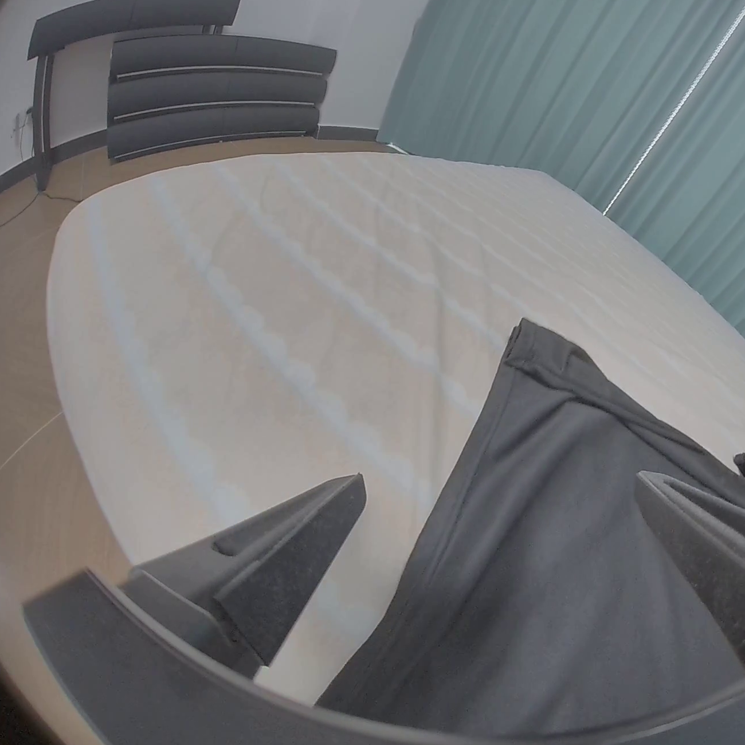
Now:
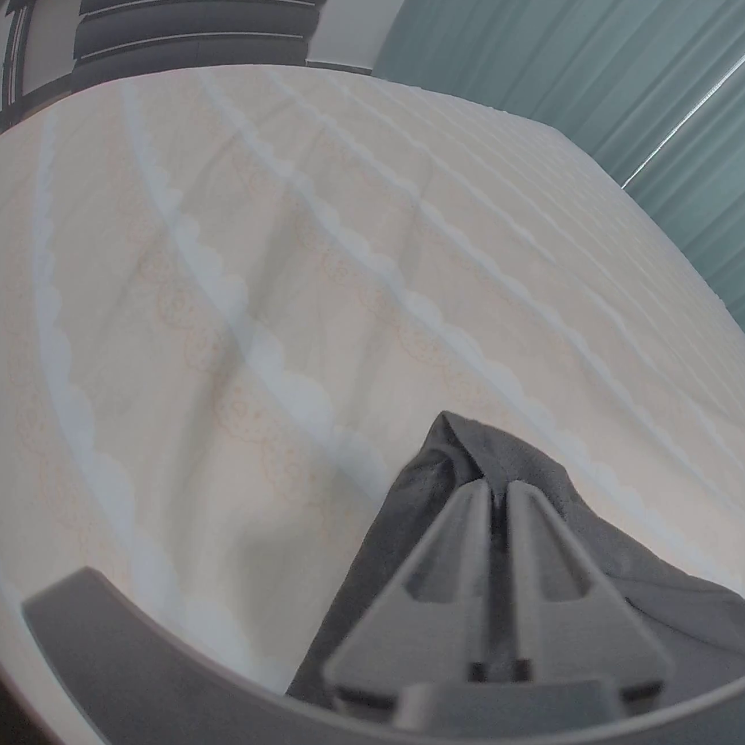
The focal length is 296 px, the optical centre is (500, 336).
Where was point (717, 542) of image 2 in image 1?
[684, 421]
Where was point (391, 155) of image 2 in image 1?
[457, 217]
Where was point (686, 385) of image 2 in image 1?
[653, 339]
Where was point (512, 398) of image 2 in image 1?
[546, 326]
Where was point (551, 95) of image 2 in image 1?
[535, 141]
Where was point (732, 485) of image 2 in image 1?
[696, 398]
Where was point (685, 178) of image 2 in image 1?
[658, 197]
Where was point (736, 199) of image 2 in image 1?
[705, 208]
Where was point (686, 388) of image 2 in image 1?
[652, 341]
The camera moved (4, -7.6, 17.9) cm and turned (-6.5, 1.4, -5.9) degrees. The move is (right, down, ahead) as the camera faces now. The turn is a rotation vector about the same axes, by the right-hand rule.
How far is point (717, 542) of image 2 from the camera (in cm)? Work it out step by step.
Match in image 1: (684, 421)
Lens distortion: too large to triangulate
Depth ~ 17.8 cm
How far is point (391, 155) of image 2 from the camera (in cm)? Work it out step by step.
Match in image 1: (457, 217)
Lens distortion: too large to triangulate
Depth ~ 22.3 cm
